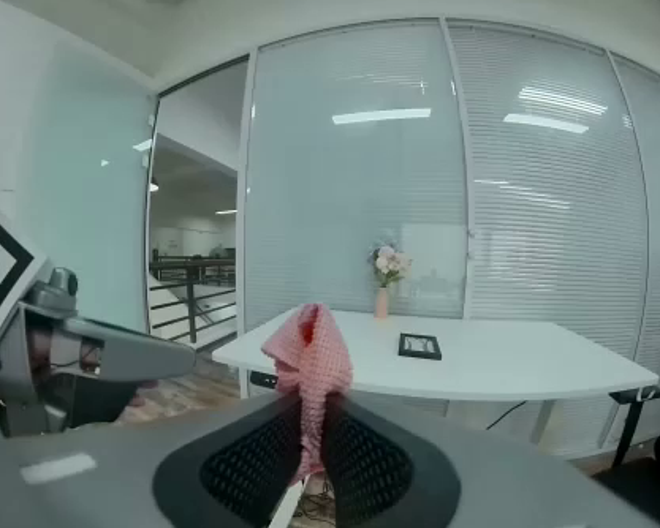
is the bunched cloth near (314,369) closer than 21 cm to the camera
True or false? True
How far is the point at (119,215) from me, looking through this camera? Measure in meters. 1.244
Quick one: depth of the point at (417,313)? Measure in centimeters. 101.3
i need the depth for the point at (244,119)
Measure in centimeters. 118.1
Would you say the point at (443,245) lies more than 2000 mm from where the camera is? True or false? False
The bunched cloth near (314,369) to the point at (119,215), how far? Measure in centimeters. 183.7
